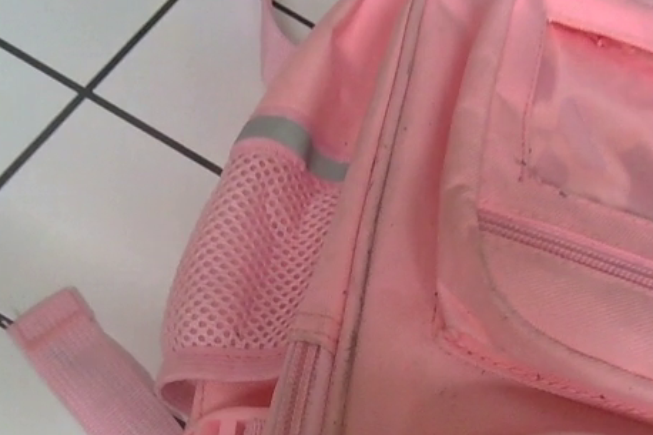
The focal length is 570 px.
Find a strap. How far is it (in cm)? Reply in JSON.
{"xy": [89, 380], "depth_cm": 20.4}
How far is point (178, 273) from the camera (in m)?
0.176
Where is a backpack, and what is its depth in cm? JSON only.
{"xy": [566, 230], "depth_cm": 14.6}
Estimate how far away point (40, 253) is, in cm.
21.7
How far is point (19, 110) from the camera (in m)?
0.235
